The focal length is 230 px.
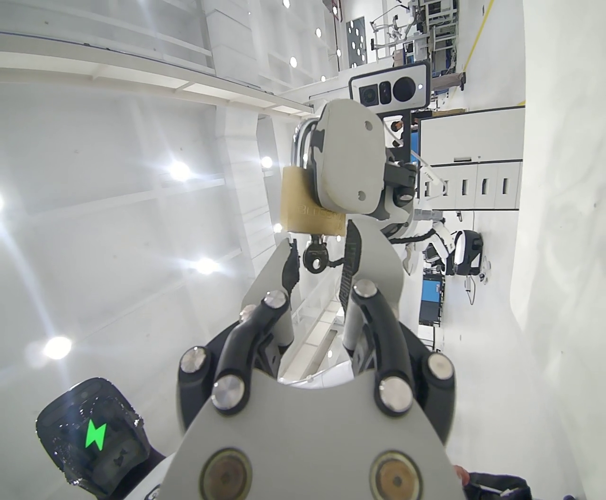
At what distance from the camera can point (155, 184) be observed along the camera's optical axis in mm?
3122

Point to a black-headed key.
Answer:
(316, 255)

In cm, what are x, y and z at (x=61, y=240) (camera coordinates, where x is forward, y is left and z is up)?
(236.9, 278.0, -6.1)

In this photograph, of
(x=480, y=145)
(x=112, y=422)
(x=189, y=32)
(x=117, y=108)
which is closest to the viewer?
(x=112, y=422)

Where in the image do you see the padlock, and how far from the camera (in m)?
(308, 203), 0.111 m

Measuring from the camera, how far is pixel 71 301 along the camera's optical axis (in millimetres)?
2449

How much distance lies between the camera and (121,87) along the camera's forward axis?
8.578 ft

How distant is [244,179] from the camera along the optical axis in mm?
4050

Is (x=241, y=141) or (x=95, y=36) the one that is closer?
(x=95, y=36)

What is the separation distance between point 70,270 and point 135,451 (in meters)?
3.119

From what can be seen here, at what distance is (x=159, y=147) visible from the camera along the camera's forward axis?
123.25 inches

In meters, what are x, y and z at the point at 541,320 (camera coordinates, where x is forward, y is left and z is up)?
(0.302, -0.347, -0.124)

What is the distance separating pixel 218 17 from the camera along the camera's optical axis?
140.29 inches

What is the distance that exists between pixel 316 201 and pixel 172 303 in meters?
3.956

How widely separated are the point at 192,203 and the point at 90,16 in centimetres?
259.2

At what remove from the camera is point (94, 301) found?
262.8 cm

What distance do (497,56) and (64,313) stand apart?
5.780 meters

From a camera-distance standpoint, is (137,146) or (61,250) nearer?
(61,250)

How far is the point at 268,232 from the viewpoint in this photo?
4531mm
